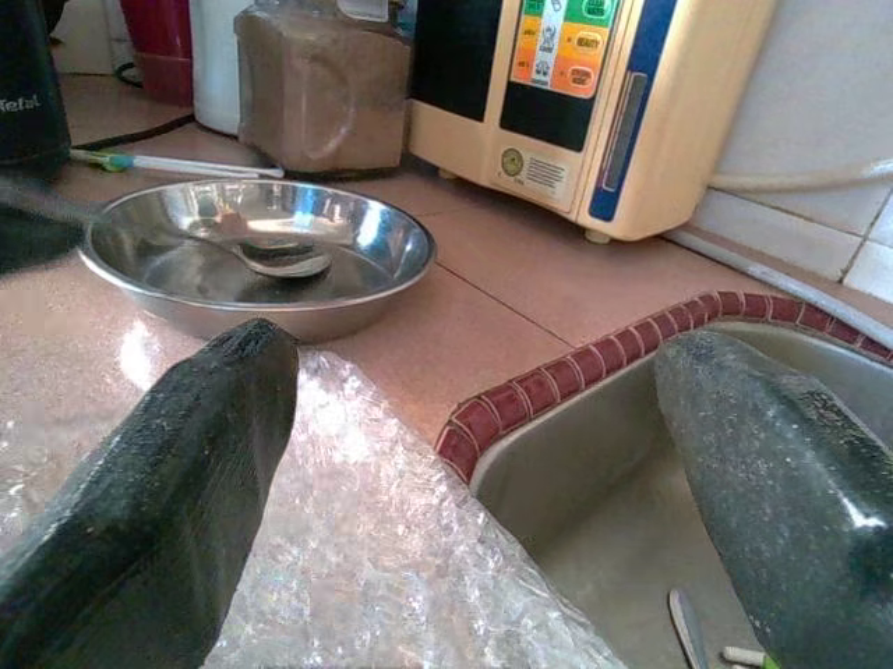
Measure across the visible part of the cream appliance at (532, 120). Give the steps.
Actual span ≈ 23.4 cm
Endpoints: (412, 120), (731, 120)
Apparent span = 731 − 412 = 319 px
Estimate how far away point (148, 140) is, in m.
0.48
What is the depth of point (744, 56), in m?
0.35
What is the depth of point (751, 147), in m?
0.43
